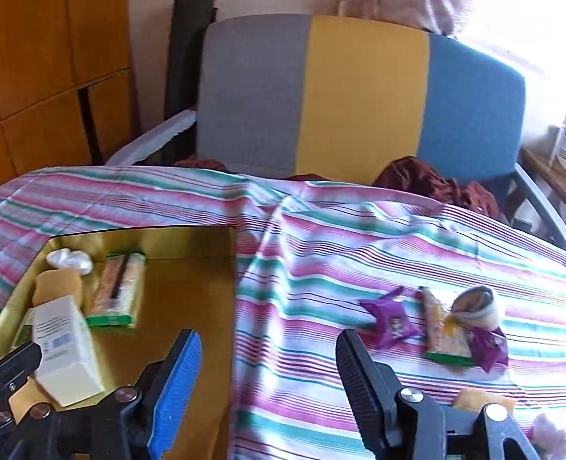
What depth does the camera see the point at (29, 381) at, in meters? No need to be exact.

0.19

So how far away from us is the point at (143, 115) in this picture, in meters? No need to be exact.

1.37

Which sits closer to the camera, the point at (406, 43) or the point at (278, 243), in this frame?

point at (278, 243)

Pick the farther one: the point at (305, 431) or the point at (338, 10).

point at (338, 10)

